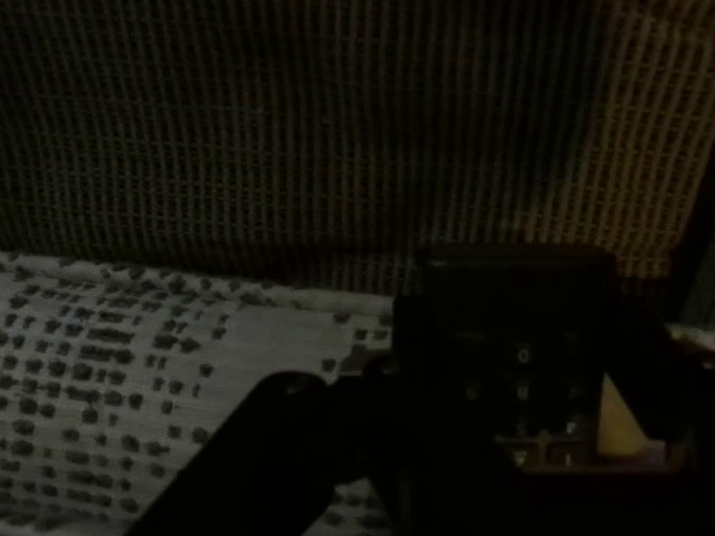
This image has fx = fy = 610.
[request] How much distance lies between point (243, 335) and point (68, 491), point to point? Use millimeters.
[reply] 74 mm
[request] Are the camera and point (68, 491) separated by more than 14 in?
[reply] no
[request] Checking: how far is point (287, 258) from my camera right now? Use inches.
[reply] 9.4 in
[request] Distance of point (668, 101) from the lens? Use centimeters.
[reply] 18.4 cm
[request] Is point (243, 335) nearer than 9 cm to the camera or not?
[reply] no
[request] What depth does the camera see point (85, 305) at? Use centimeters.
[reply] 21.1 cm
